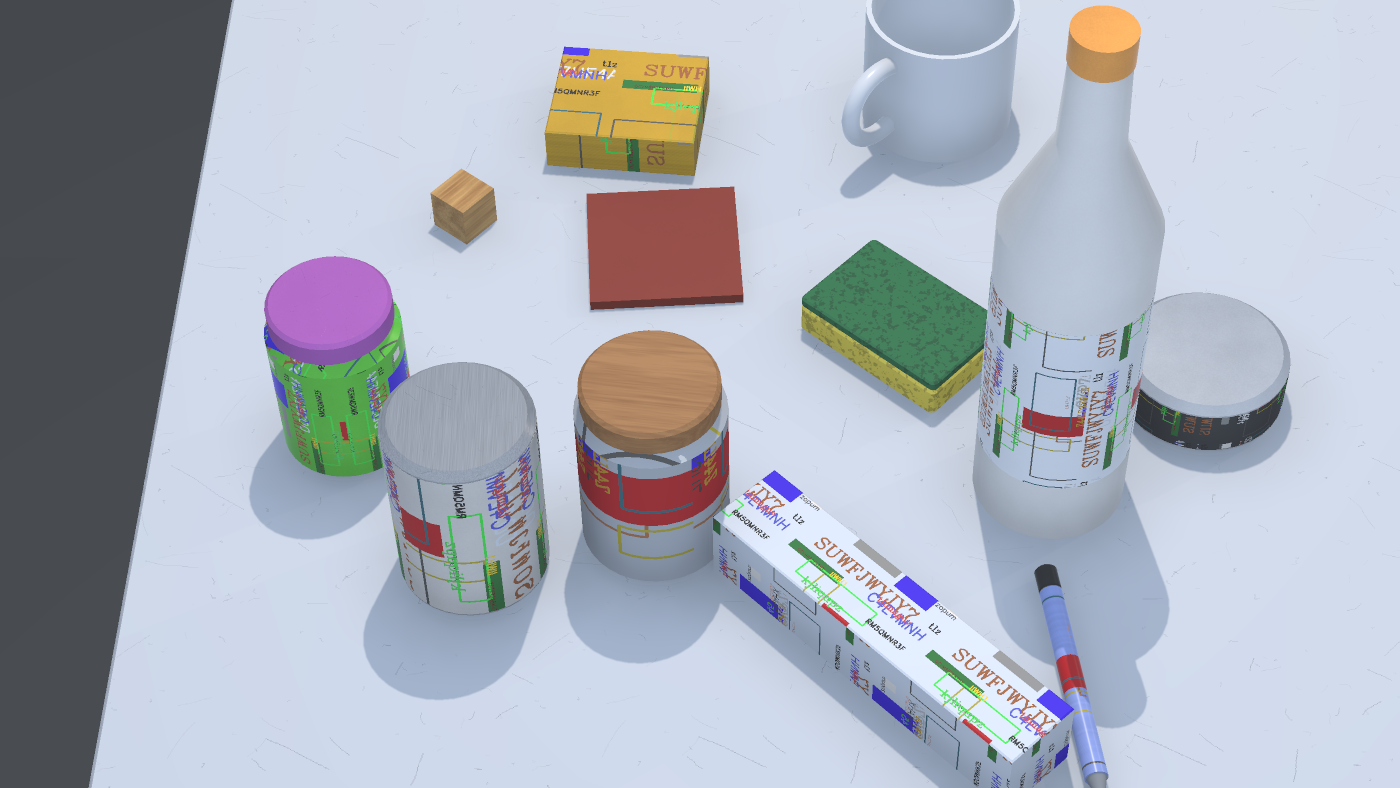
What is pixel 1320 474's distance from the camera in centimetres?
135.8

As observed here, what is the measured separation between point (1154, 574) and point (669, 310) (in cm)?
29.9

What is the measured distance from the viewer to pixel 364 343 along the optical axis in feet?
4.259

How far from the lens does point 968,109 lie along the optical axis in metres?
1.482

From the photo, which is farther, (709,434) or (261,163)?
(261,163)

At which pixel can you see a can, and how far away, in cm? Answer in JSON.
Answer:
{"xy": [1211, 372], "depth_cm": 135.7}

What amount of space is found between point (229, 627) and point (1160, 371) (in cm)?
48.1

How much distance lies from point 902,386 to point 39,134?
5.074 ft

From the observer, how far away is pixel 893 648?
1.242 m

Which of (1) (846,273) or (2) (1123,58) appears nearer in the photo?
(2) (1123,58)

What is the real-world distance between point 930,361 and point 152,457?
1.319 ft

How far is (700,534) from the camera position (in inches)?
51.10

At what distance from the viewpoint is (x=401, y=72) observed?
5.139 ft

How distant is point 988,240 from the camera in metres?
1.469

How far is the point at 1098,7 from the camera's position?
3.740 ft

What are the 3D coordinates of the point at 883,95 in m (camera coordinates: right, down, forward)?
(0.102, -0.166, 1.492)

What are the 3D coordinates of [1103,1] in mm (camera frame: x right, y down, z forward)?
(240, -233, 1596)

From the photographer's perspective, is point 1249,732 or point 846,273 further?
point 846,273
